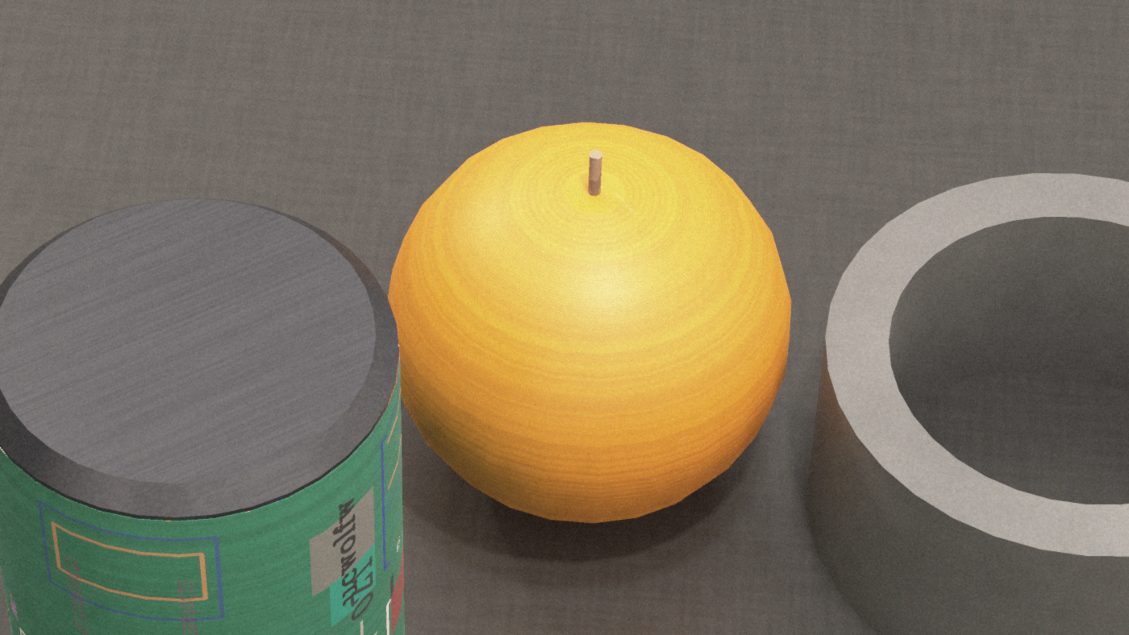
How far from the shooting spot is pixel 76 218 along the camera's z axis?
76.6 cm

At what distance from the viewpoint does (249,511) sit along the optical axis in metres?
0.58

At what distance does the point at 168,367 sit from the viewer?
591mm

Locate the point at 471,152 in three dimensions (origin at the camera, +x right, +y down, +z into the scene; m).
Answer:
(-0.021, -0.037, 0.783)

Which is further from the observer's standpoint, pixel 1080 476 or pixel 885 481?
pixel 1080 476

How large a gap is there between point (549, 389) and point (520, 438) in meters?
0.01

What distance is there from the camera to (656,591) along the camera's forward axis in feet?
2.30

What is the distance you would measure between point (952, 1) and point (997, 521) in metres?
0.20

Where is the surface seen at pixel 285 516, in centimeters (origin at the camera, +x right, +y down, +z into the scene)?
(-4.7, 3.4, 58.2)

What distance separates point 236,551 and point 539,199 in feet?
0.39

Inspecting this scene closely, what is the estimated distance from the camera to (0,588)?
69.7cm

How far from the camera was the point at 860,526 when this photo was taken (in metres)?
0.68

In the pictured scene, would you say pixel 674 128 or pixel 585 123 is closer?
pixel 585 123

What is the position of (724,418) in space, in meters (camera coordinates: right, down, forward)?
(0.031, 0.020, 0.674)

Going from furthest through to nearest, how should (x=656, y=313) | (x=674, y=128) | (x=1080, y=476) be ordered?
(x=674, y=128)
(x=1080, y=476)
(x=656, y=313)

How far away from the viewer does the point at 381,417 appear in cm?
59.2

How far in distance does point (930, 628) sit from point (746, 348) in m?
0.07

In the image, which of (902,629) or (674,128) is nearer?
(902,629)

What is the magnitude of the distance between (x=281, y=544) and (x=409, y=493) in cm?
12.9

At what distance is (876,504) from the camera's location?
2.198 ft

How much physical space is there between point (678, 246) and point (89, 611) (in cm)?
14.0

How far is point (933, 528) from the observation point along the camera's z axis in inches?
25.95

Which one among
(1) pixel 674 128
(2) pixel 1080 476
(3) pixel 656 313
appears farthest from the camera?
(1) pixel 674 128
